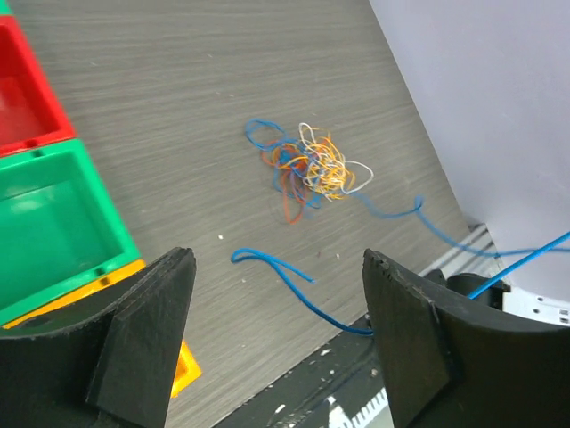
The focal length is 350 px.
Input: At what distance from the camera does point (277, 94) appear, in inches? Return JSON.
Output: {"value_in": 21.3}
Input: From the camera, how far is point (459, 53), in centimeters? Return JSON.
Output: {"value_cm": 67.5}
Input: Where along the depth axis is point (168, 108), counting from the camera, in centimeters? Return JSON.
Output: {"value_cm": 44.3}
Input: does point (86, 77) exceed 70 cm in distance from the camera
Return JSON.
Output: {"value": false}
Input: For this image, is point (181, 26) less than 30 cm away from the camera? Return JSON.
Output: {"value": false}
